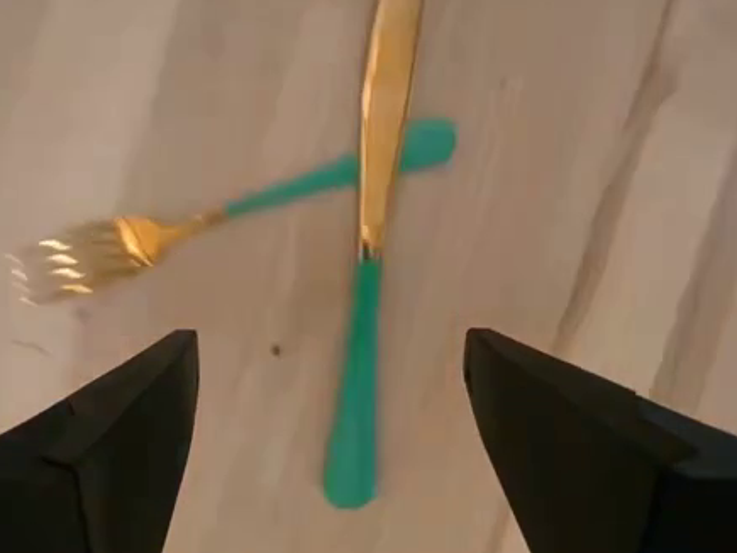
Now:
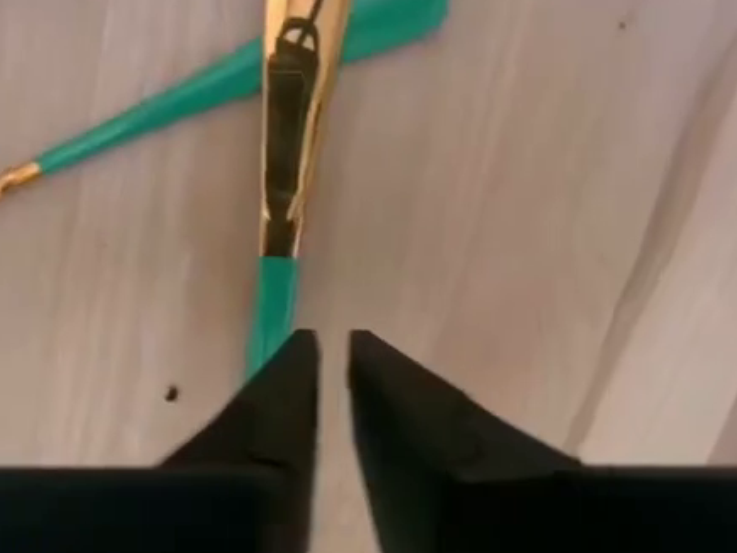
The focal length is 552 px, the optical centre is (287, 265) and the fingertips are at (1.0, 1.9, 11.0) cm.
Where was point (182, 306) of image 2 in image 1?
[289, 297]
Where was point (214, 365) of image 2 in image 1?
[307, 336]
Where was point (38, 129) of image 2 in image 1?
[225, 192]
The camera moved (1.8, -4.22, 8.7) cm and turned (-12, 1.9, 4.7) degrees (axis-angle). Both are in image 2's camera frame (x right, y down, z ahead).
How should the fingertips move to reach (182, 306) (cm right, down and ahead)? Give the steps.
Same point in image 1: (289, 297)
Lens distortion: small
Without the rotation = (289, 297) rotated by (12, -1.9, -4.7) degrees = (268, 181)
Shift in y = 181 - 306 = -125 px
Pixels from centre = 181 - 265 = -84 px
Depth = (focal length * move down - pixels from centre * move ahead) / shift = (552 * (-4.22) - (-84) * 8.7) / (-125) = (-2329.44 - (-730.8)) / (-125) = -1598.64 / (-125) = 12.8 cm
Right of the camera = (x - centre x) * depth / focal length = (182 - 287) * 12.8 / 552 = -2.4 cm
Down from the camera = (y - centre y) * depth / focal length = (306 - 265) * 12.8 / 552 = 1.0 cm
From the fingertips = (right, down, depth) - fingertips = (-2.4, 1.0, 12.8) - (1.0, 1.9, 11.0) = (-3.4, -0.9, 1.8) cm
Would closing now pinch that exact spot? no
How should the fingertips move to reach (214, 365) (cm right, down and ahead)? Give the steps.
Same point in image 1: (307, 336)
Lens distortion: small
Without the rotation = (307, 336) rotated by (12, -1.9, -4.7) degrees = (290, 219)
Shift in y = 219 - 365 = -146 px
Pixels from centre = 219 - 265 = -46 px
Depth = (focal length * move down - pixels from centre * move ahead) / shift = (552 * (-4.22) - (-46) * 8.7) / (-146) = (-2329.44 - (-400.2)) / (-146) = -1929.24 / (-146) = 13.2 cm
Right of the camera = (x - centre x) * depth / focal length = (214 - 287) * 13.2 / 552 = -1.7 cm
Down from the camera = (y - centre y) * depth / focal length = (365 - 265) * 13.2 / 552 = 2.4 cm
From the fingertips = (right, down, depth) - fingertips = (-1.7, 2.4, 13.2) - (1.0, 1.9, 11.0) = (-2.7, 0.5, 2.2) cm
Would closing now pinch that exact spot? no
